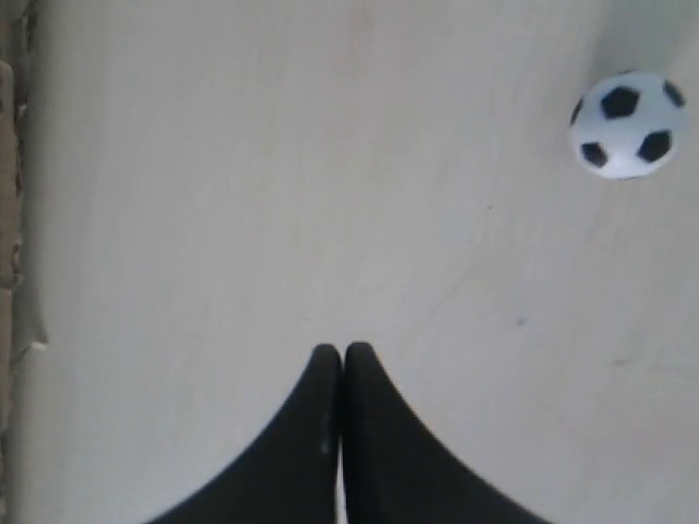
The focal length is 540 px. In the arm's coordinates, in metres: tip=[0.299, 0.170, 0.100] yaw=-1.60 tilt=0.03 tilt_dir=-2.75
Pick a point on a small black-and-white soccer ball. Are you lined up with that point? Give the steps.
Small black-and-white soccer ball: at (629, 122)
Going straight down, the gripper lands at: (340, 220)
Offset right in the picture ~ 0.089 m
Offset up in the picture ~ 0.047 m
Picture right, in the arm's axes = (cos(yaw), sin(yaw)) = (cos(-1.60), sin(-1.60)) = (-0.029, -1.000)
Picture up, in the arm's axes = (-sin(yaw), cos(yaw)) = (1.000, -0.029)
Move = offset right * picture right + offset up * picture up = 0.089 * (-0.029, -1.000) + 0.047 * (1.000, -0.029) = (0.044, -0.090) m
New position = tip + move = (0.299, 0.170) + (0.044, -0.090) = (0.343, 0.080) m
Length of the move = sqrt(0.044**2 + (-0.090)**2) = 0.100 m
Lined up (within 0.02 m)? 0.100 >= 0.02, so no
